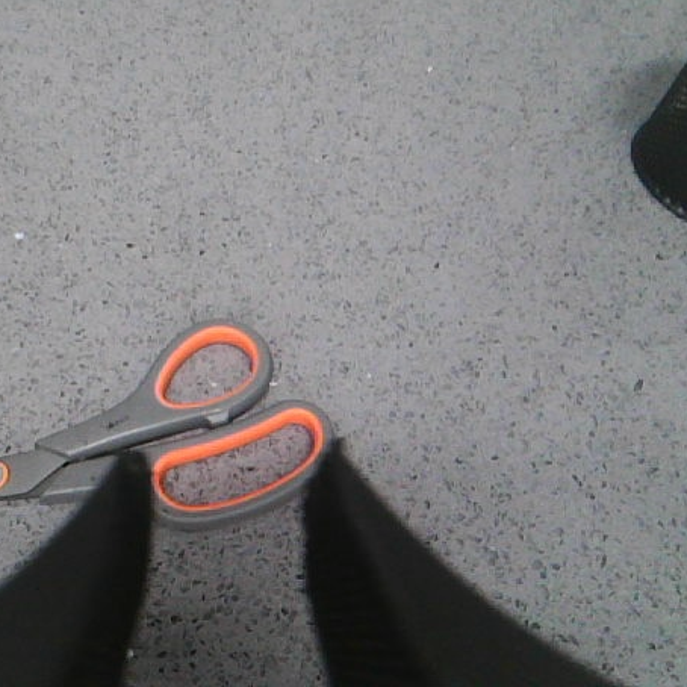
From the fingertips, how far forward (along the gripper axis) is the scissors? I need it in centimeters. 12.9 cm
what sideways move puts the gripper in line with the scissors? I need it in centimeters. 5.6 cm left
